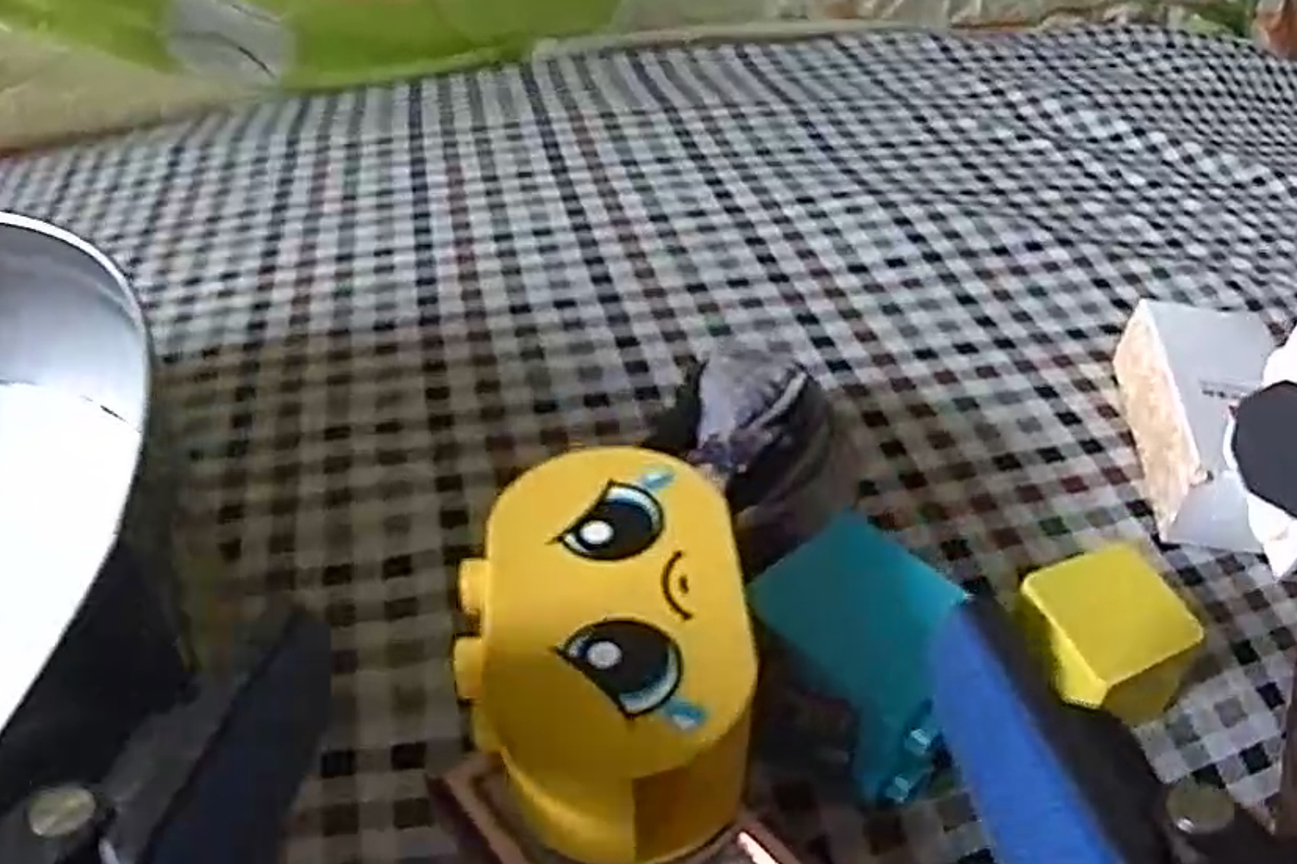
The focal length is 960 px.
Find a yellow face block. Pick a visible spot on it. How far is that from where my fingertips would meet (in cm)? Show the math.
Where the fingertips would meet: at (627, 613), depth ≈ 13.1 cm
Yellow face block: at (609, 653), depth ≈ 12.7 cm
Forward = object depth - fingertip depth = 12.7 - 13.1 = -0.4 cm
Right of the fingertips ≈ -0.2 cm
Down from the fingertips ≈ 0.5 cm
Straight-line distance = √(forward² + right² + down²) = √((-0.4)² + (-0.2)² + 0.5²) = 0.7 cm
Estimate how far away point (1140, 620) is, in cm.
15.6
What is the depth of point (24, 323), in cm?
22.5
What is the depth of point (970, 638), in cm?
10.2
